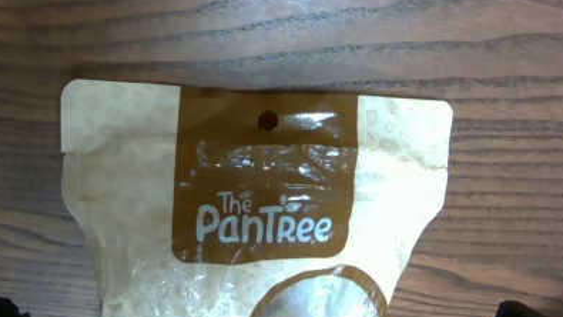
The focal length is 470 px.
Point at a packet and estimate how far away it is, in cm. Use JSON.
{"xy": [252, 199], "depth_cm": 17.3}
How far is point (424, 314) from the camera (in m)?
0.238
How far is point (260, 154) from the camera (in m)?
0.173
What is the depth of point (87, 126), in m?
0.173
